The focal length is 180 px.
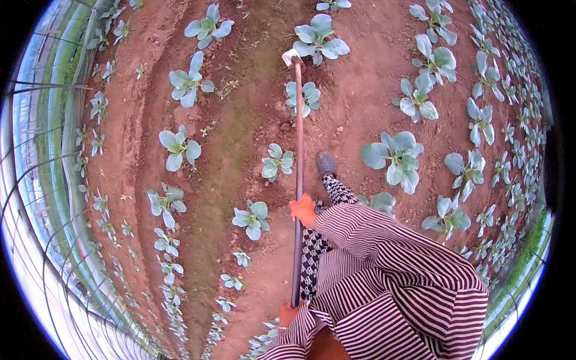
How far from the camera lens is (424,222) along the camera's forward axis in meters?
0.957

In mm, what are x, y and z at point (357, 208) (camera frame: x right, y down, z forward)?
(194, 90, 412)

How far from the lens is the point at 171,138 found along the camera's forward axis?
1.043 meters

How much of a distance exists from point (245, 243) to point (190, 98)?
1.040m

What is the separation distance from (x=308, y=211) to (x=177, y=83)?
3.395ft

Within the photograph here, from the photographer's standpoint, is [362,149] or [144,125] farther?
[144,125]

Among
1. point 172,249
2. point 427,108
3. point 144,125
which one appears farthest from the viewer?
point 172,249

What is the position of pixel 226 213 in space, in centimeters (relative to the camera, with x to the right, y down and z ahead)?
(-37.1, 30.5, 129.1)

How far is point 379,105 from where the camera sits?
3.163 feet

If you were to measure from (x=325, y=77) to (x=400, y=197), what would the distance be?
3.037 feet

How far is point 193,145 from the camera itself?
1.068 m

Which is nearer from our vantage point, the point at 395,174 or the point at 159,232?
the point at 395,174

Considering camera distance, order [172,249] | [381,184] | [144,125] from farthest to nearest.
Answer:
[172,249] > [144,125] > [381,184]

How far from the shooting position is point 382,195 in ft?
2.941

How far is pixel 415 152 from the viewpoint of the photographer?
2.864 ft

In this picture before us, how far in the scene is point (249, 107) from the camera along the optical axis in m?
1.114

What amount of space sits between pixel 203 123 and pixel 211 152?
208 millimetres

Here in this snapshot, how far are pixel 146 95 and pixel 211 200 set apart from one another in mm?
1016

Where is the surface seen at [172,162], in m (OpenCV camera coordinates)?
(-0.696, -0.062, 1.074)

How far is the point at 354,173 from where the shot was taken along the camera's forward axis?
1.082m

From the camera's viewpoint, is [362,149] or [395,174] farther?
[362,149]

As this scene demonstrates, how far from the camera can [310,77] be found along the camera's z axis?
0.934m

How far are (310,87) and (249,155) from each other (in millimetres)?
568
